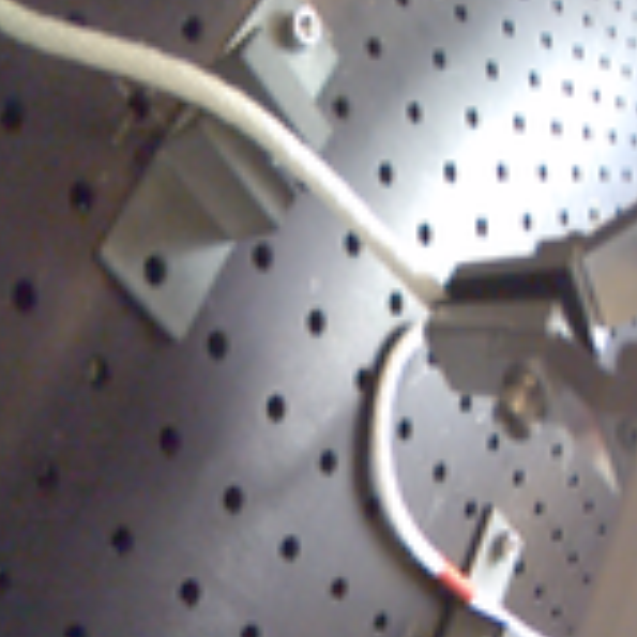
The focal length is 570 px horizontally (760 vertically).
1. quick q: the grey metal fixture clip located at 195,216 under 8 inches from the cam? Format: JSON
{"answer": true}
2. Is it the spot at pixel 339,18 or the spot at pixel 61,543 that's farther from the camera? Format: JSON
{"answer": "spot at pixel 339,18"}
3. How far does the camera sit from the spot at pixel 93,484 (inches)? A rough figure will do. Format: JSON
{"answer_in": 6}
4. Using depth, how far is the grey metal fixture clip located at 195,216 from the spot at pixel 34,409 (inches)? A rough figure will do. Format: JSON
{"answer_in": 2}
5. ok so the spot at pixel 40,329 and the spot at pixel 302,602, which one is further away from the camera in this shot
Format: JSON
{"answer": "spot at pixel 302,602"}
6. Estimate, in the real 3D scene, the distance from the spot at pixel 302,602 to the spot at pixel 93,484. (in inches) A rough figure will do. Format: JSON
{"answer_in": 3}
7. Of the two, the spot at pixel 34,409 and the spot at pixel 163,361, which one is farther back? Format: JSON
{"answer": "spot at pixel 163,361"}
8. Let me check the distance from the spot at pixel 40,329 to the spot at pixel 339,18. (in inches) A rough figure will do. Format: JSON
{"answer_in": 5}
